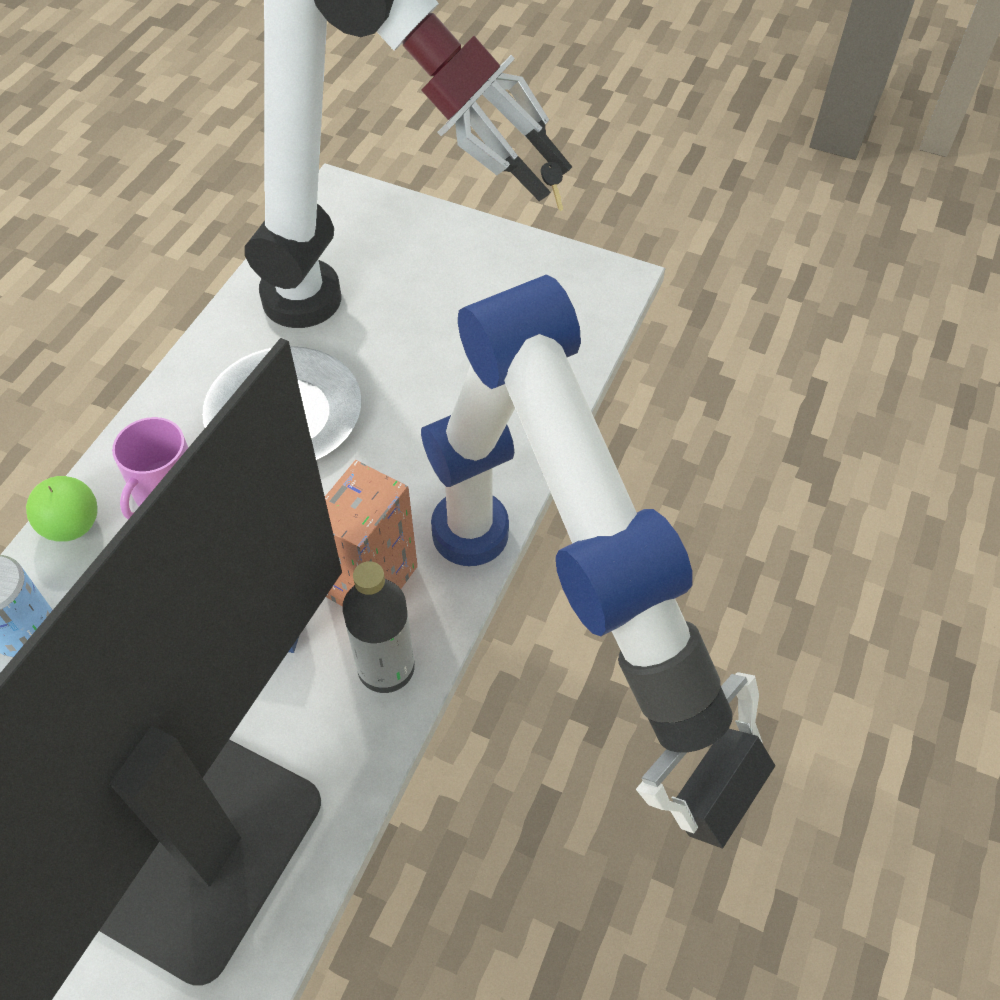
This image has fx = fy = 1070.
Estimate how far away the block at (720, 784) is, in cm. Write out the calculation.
Actual size ≈ 5.1 cm
Opposite edges: (696, 769), (750, 803)
Size in pixels = √((750 − 696)² + (803 − 769)²) = 64 px
Distance from the camera = focal length × actual size ÷ size in pixels = 1070 × 5.1 ÷ 64 = 85.3 cm
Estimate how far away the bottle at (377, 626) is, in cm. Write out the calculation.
Actual size ≈ 6.2 cm
Opposite edges: (347, 631), (408, 622)
Size in pixels = √((408 − 347)² + (631 − 622)²) = 62 px
Distance from the camera = focal length × actual size ÷ size in pixels = 1070 × 6.2 ÷ 62 = 107.0 cm
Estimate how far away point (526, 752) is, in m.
2.065
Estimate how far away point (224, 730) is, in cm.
101.8
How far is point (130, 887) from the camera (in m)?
1.065
